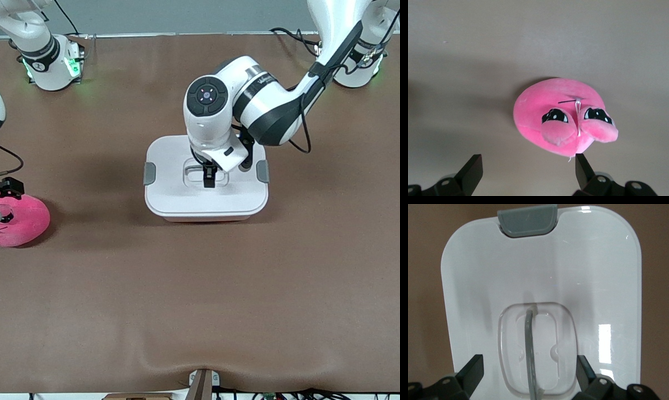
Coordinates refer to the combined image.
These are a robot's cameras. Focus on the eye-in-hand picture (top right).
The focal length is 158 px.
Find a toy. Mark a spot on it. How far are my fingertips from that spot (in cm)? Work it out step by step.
Where the fingertips would meet: at (529, 156), depth ~ 16.4 cm
Toy: at (542, 110), depth ~ 26.1 cm
Ahead = object depth - fingertip depth = 26.1 - 16.4 = 9.7 cm
Right of the fingertips ~ 1.6 cm
Down from the fingertips ~ -4.0 cm
Distance = sqrt(ahead**2 + right**2 + down**2) = sqrt(9.7**2 + 1.6**2 + (-4.0)**2) = 10.6 cm
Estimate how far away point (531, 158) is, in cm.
42.5
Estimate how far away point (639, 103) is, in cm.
40.6
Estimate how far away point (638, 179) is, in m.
0.47
